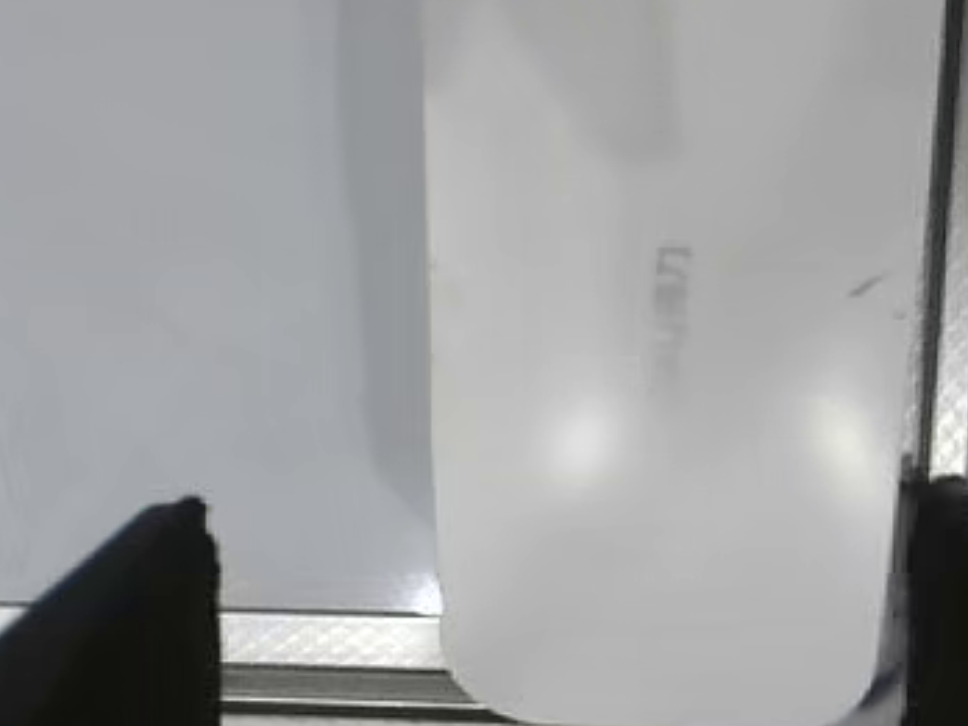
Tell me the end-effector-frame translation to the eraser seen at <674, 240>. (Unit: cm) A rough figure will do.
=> Right 2 centimeters / up 1 centimeter / forward 5 centimeters
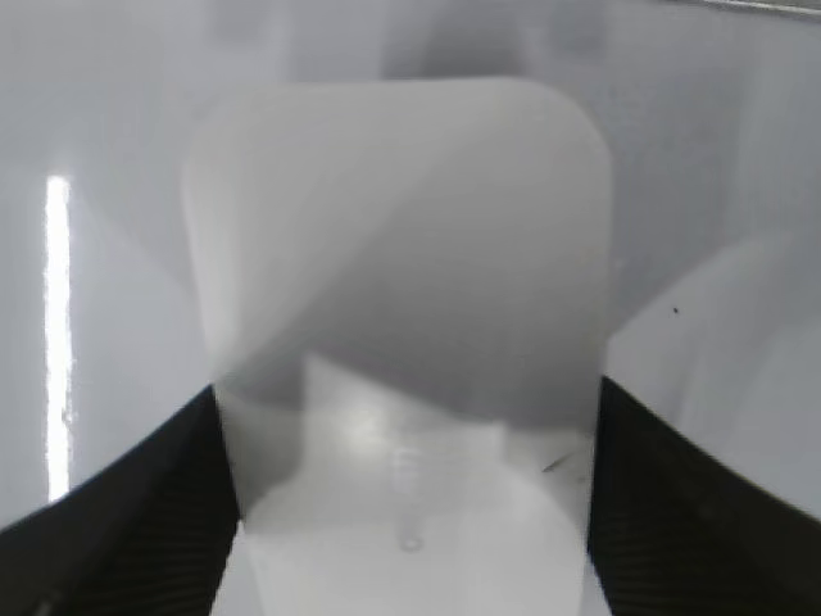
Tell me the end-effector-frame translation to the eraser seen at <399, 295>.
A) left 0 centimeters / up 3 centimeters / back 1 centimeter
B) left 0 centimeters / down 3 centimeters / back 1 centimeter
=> A
